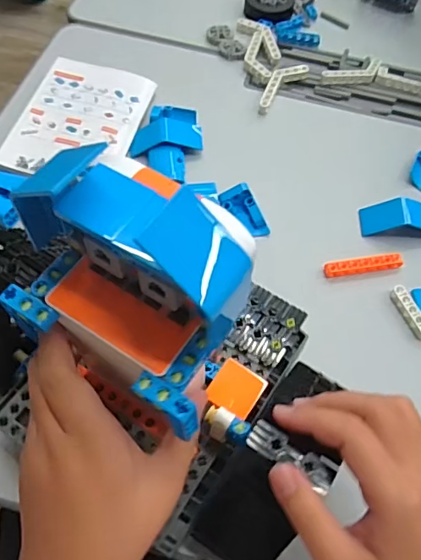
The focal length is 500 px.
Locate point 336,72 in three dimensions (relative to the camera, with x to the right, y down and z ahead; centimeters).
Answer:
(13.7, -22.5, 54.4)

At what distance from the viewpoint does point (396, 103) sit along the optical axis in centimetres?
53.9

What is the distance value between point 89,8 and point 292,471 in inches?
22.31

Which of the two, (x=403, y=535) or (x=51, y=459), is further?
(x=51, y=459)

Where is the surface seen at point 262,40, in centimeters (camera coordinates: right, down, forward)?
(5.9, -27.0, 57.0)

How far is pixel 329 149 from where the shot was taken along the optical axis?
0.500 meters

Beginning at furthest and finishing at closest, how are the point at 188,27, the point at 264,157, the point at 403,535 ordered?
the point at 188,27 → the point at 264,157 → the point at 403,535

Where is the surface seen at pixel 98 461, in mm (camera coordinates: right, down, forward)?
(-55, 89, 242)

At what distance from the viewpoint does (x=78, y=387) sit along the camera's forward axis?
0.249 m

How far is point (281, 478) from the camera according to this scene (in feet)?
0.790

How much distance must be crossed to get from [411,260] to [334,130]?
0.164 metres

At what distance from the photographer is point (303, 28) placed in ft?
1.937

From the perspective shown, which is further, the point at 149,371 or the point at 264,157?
the point at 264,157

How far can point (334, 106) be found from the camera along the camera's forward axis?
53.6 cm

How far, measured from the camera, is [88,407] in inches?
9.74

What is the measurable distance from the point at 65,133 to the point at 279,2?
30.4 centimetres

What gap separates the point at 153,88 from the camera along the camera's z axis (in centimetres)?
52.3

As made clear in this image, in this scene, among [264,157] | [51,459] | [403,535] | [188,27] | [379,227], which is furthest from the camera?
[188,27]

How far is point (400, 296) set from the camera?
1.361 ft

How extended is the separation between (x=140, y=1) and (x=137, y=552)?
0.588 meters

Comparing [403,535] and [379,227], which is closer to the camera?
[403,535]

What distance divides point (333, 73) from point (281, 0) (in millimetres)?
123

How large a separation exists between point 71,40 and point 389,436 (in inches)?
20.08
